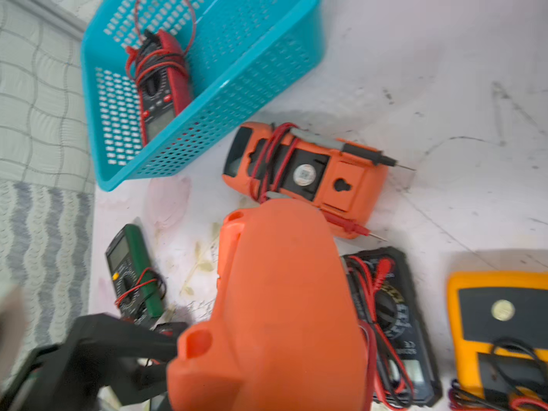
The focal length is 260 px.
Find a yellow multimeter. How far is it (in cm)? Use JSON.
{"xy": [524, 306], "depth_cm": 17.0}
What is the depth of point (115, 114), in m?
0.408
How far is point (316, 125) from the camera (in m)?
0.296
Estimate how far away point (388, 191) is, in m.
0.250
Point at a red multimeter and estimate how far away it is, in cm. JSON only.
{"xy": [164, 89], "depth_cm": 36.9}
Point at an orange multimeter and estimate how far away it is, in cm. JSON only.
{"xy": [334, 172], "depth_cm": 24.2}
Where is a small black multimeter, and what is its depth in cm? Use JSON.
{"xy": [141, 304], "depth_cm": 39.9}
